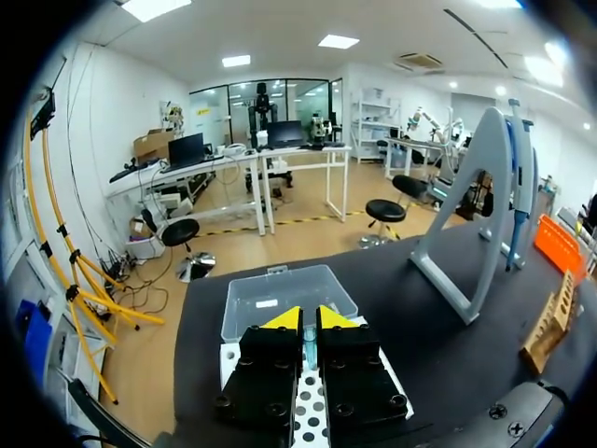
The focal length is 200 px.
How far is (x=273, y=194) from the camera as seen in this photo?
8.700ft

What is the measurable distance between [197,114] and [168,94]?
5.384 feet

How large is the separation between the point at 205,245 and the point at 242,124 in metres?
4.375

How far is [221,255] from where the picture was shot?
1575mm

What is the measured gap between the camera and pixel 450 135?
85.28 inches

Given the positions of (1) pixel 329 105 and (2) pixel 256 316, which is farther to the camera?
(1) pixel 329 105

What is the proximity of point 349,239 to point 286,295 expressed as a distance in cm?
154.1

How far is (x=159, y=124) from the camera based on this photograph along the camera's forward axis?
2414mm

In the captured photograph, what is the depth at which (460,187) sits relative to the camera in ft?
0.652

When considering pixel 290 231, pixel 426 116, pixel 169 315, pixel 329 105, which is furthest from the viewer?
pixel 329 105

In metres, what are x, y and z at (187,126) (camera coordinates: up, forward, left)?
(2.749, 3.841, 3.086)

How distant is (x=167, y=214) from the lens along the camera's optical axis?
203.2 cm

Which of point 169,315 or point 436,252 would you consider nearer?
point 436,252

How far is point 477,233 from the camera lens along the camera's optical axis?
38.1 cm

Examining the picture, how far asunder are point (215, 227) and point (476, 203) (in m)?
3.561

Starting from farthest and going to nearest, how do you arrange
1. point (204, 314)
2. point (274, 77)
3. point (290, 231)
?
point (274, 77) → point (290, 231) → point (204, 314)

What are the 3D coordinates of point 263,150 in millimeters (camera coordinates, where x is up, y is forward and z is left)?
(686, 1511, 371)

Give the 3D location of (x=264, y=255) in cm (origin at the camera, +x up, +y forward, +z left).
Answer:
(-17.5, 156.9, 35.4)

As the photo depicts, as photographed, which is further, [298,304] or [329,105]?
[329,105]

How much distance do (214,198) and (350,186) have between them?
6.776 feet

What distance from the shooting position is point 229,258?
1545 mm

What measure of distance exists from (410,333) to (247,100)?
19.122ft

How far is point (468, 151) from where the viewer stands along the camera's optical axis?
0.170 metres
